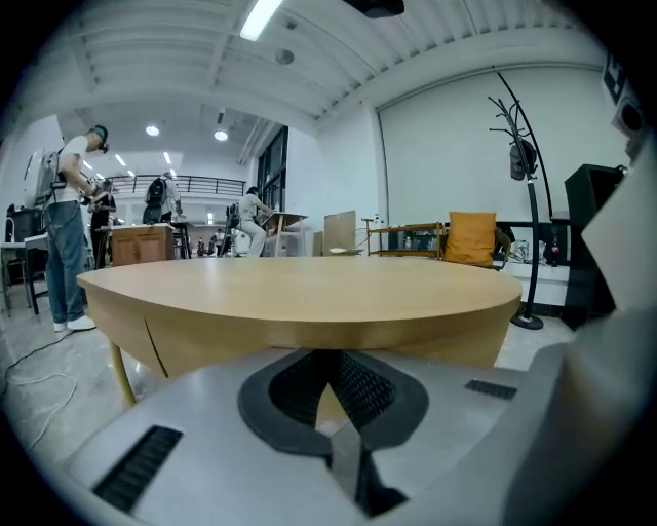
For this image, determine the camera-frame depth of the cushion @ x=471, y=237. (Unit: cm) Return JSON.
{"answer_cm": 92.9}
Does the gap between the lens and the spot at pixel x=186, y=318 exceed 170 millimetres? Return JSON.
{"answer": false}
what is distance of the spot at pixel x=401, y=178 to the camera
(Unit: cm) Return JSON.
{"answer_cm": 170.7}
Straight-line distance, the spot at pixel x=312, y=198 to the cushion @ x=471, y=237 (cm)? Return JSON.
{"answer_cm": 247.2}
